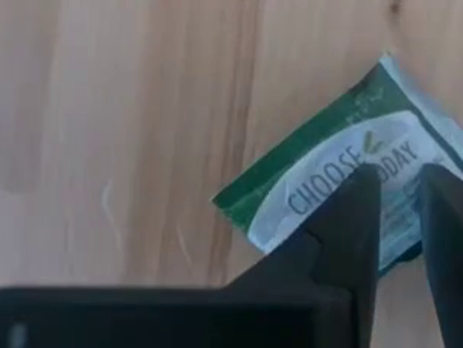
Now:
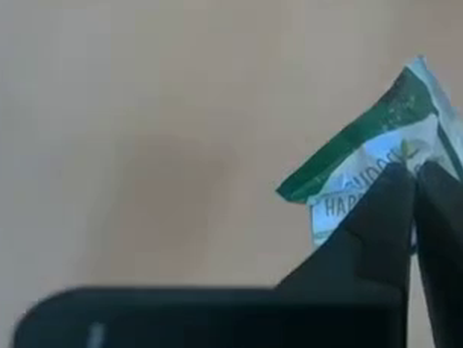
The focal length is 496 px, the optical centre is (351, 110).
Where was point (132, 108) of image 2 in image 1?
out of view
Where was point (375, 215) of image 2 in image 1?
on the gripper
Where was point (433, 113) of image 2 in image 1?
moved
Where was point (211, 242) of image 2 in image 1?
out of view
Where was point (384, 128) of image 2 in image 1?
moved
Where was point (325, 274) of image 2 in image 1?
on the gripper
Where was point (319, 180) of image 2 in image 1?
moved
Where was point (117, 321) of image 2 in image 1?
on the gripper
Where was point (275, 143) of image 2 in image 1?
out of view
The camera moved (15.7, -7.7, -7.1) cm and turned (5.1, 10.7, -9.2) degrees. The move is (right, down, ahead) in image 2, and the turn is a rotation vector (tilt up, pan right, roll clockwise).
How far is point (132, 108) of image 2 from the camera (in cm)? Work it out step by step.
Same point in image 1: out of view, so can't triangulate
Depth ≈ 19.1 cm
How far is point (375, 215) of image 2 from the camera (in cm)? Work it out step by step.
Same point in image 1: it moves with the camera, so can't triangulate
Depth ≈ 7.8 cm
